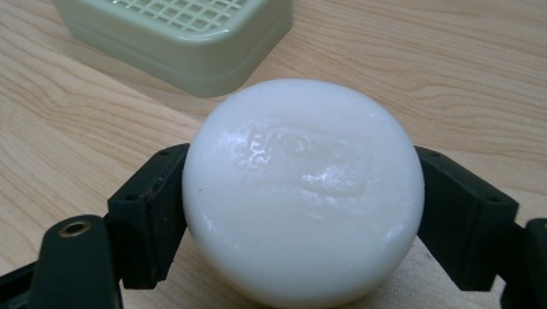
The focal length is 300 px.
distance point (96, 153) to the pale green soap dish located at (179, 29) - 6.7 cm
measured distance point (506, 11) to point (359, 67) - 10.8 cm
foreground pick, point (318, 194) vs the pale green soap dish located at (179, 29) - Point (318, 194)
